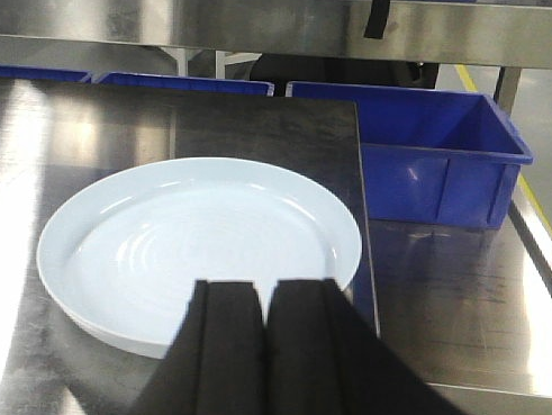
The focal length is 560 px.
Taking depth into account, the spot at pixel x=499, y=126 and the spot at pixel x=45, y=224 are eighty-four centimetres apart.
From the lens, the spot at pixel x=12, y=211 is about thirty-eight centimetres away.
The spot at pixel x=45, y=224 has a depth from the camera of thirty-seven centimetres.
